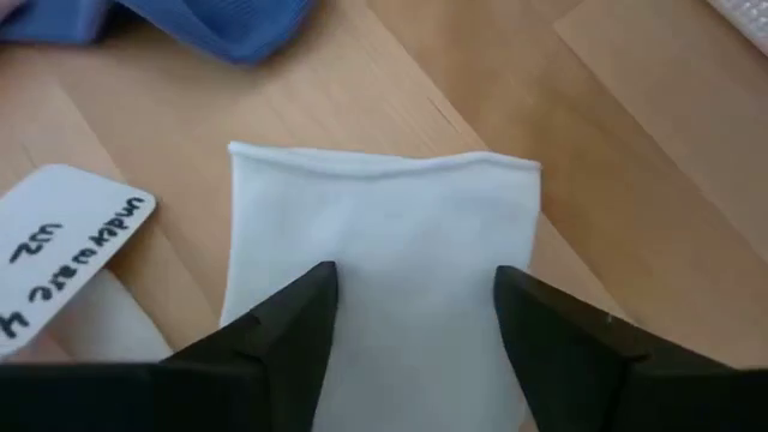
I want to point straight at the handwritten paper label @ [72, 251]. In my camera view, up or down?
up

Estimate the camera's range to the flat white cloth @ [384, 228]. (Unit: inches) Round it.
5 in

In the photo, does the handwritten paper label @ [72, 251] appear to the left of the hand?
yes

